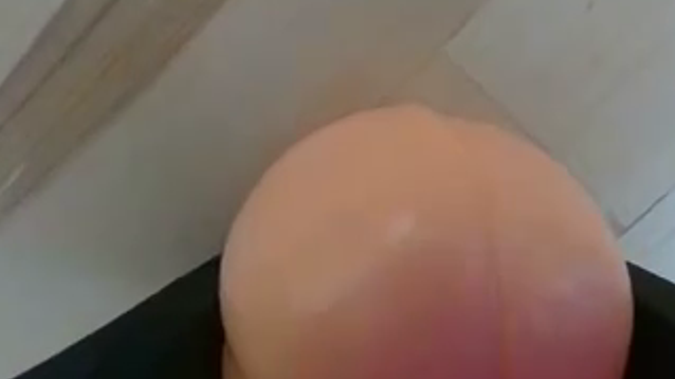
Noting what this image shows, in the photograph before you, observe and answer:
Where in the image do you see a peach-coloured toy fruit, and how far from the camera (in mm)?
[426, 308], 74 mm

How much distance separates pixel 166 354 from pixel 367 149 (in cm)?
3.2

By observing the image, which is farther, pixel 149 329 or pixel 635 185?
pixel 635 185

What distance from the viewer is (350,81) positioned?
0.326 ft

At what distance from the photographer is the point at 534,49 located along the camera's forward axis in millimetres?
99

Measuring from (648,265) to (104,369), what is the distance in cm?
8.8

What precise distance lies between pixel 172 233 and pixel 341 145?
0.123 ft

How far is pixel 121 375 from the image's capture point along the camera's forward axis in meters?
0.067

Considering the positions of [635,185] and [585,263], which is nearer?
[585,263]

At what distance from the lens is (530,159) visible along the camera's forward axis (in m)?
0.084

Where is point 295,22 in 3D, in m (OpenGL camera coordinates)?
(-0.006, 0.024, -0.095)

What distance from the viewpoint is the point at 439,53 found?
98mm

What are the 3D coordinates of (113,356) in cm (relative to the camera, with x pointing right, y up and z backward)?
(-2.3, -1.7, -7.1)

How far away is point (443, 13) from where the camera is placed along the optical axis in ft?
0.315

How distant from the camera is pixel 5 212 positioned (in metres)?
0.105

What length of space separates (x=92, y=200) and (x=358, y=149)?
0.151 ft

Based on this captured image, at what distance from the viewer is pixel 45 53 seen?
9.5 centimetres
